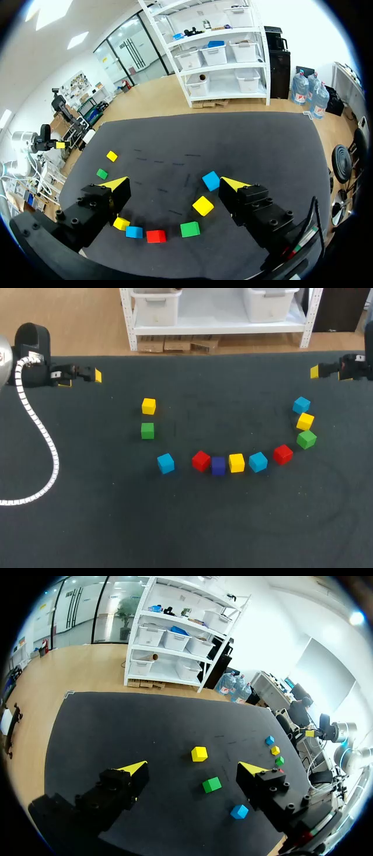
**Question:** What's the z-distance of the spot at pixel (131, 677) from the camera?
(1) 73.8 centimeters (2) 137.4 centimeters
**Answer:** (2) 137.4 centimeters

**Question:** Judging by depth only, is the spot at pixel (200, 613) nearer to the viewer than the yellow cube seen at (200, 754)?
(1) No (2) Yes
**Answer:** (1) No

**Question:** Is the distance from the camera to the spot at pixel (276, 678) greater than the distance to the spot at pixel (153, 696)?
(1) No (2) Yes
**Answer:** (2) Yes

**Question:** Is the spot at pixel (202, 749) nearer to the point the photo was taken from than the spot at pixel (199, 724)?
(1) No (2) Yes
**Answer:** (2) Yes

**Question:** What's the camera's distance to the spot at pixel (86, 718)?
(1) 86.2 centimeters (2) 46.2 centimeters (3) 24.8 centimeters
**Answer:** (3) 24.8 centimeters

**Question:** Checking: how far is the spot at pixel (153, 696) from the yellow cube seen at (200, 754)?
(1) 47.4 centimeters (2) 25.3 centimeters (3) 88.8 centimeters
**Answer:** (2) 25.3 centimeters

**Question:** What is the true 3D distance from the spot at pixel (200, 613) to the spot at pixel (131, 677)?
(1) 134.3 centimeters (2) 81.7 centimeters (3) 49.6 centimeters
**Answer:** (1) 134.3 centimeters

